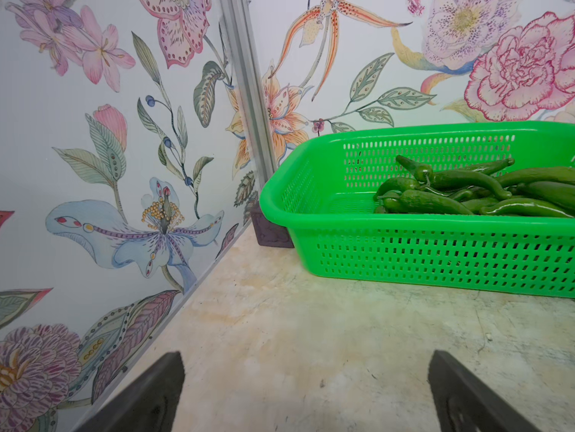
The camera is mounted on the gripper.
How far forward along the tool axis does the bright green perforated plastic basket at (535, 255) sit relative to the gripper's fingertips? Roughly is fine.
Around 110 mm forward.
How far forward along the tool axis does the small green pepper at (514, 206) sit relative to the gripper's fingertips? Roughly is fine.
Around 169 mm forward.
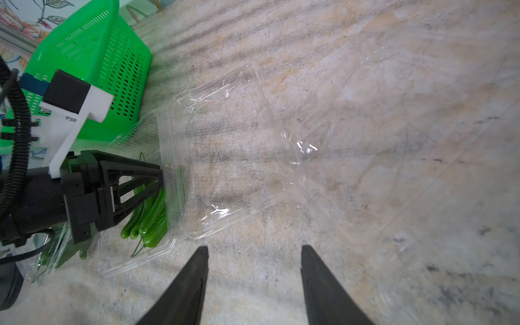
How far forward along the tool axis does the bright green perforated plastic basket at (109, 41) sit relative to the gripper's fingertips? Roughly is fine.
Around 266 mm forward.
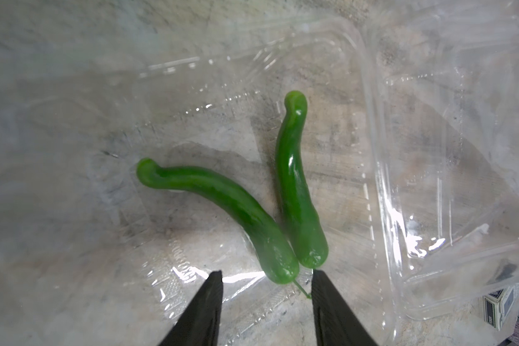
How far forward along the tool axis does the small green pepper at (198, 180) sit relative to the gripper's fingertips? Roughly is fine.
Around 27 mm forward.
